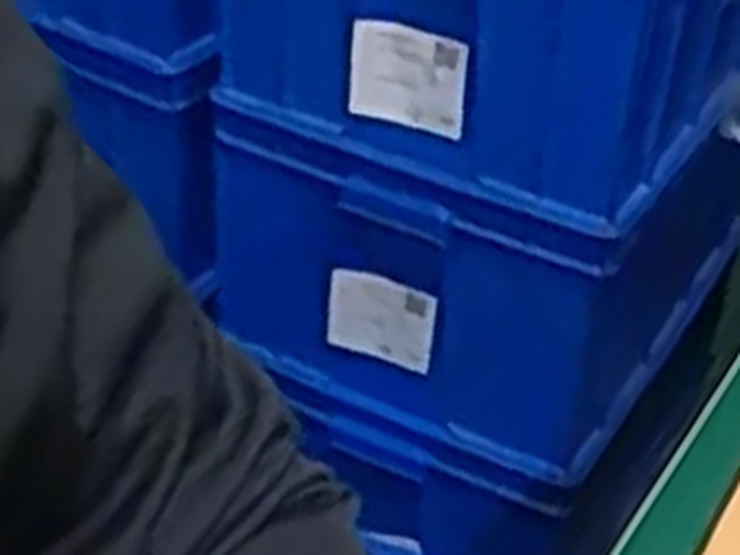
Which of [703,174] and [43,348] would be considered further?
[703,174]

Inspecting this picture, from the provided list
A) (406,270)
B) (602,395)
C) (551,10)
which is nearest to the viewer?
(551,10)

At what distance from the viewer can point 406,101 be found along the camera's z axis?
4.431ft

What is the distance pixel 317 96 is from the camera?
54.63 inches

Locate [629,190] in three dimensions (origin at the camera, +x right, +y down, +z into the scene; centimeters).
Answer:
(21.4, -7.1, 129.3)

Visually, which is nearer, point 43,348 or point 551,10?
point 43,348

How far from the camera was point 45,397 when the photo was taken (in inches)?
12.64

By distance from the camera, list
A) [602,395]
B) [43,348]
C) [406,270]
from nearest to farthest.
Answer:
[43,348] < [406,270] < [602,395]

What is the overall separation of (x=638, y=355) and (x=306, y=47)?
0.52 m

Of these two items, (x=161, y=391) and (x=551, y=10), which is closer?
(x=161, y=391)

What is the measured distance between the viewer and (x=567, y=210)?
1.32 meters

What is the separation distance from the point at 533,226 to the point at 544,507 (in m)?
0.29

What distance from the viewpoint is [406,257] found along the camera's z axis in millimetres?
1418

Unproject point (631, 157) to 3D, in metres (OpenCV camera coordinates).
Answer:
(0.214, -0.098, 1.280)

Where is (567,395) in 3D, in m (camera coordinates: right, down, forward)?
(0.193, 0.116, 1.547)

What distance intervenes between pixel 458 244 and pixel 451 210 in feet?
0.11

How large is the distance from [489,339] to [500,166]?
0.667 feet

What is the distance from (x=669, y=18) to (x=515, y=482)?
48.3 centimetres

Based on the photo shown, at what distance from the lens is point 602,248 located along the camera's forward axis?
131.8 cm

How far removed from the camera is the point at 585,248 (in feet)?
4.37

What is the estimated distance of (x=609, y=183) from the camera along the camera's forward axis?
4.243 feet

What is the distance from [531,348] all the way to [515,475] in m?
0.12

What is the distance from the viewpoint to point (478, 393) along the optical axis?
58.90 inches
